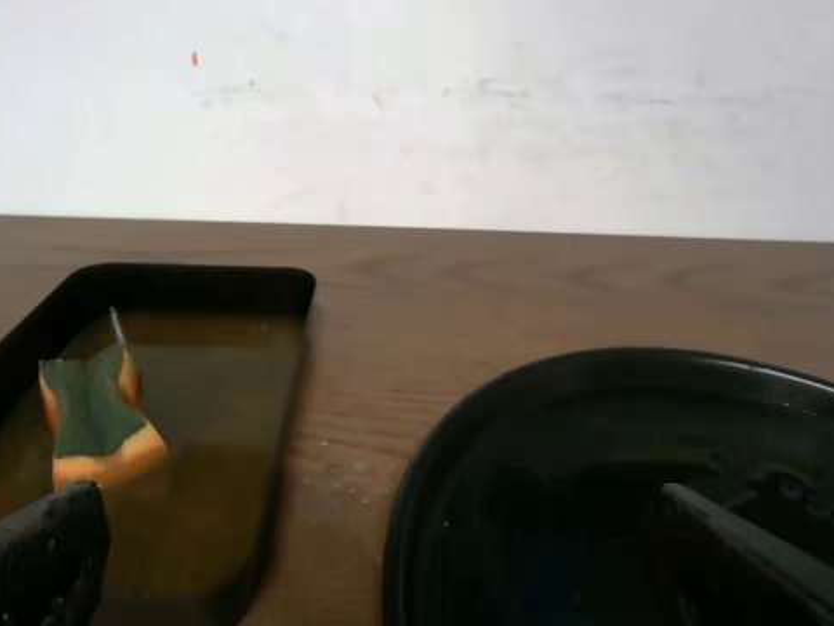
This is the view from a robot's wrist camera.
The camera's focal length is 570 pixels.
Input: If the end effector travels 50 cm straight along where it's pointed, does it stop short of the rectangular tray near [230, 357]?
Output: No
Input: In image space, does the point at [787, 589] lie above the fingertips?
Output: No
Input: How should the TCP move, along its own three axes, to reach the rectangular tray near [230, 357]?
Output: Left 10.3 cm, down 13.0 cm, forward 27.2 cm
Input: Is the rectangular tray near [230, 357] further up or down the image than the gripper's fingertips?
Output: Up
